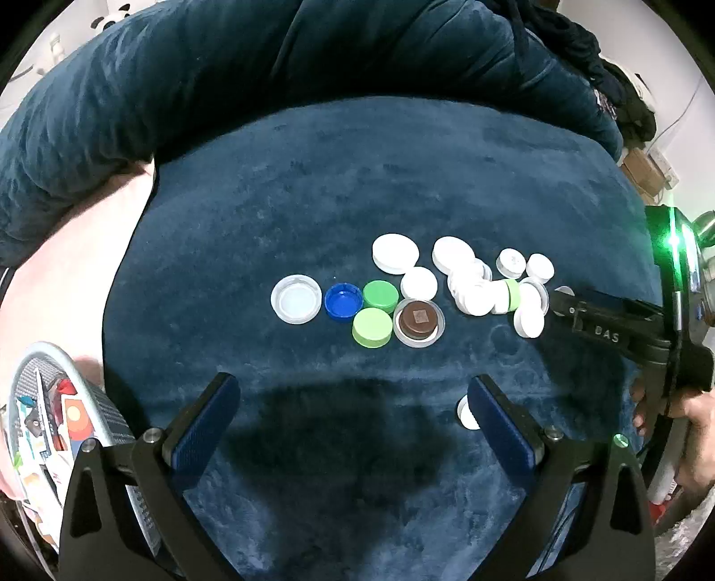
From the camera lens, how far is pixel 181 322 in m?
0.215

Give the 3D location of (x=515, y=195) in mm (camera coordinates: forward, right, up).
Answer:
(298, 206, 132)

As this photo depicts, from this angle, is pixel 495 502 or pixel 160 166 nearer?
pixel 495 502

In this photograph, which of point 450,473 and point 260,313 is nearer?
point 450,473

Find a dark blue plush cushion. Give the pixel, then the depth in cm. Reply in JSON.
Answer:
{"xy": [358, 179], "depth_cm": 29.7}

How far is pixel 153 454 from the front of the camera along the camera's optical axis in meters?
0.053

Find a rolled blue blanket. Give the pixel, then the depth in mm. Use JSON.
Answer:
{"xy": [224, 81], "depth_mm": 256}

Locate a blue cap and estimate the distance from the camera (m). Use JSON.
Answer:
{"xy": [343, 303], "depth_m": 0.213}

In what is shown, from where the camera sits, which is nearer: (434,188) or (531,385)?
(531,385)

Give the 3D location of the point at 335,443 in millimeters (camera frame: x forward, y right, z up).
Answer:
(182, -15, -107)

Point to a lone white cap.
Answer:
(467, 414)

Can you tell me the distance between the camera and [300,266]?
24.2 cm

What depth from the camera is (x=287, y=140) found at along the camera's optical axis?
0.333 meters

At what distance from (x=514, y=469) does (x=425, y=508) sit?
14.6 centimetres

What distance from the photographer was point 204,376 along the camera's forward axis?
7.72 inches

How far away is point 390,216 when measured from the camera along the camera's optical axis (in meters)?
0.273

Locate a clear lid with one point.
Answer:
[419,343]

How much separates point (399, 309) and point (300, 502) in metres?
0.170

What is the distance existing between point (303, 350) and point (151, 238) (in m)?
0.243

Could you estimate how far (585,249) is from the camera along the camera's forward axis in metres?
0.270

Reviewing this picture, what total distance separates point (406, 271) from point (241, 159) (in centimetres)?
27.4

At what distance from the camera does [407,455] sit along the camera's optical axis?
0.179 metres
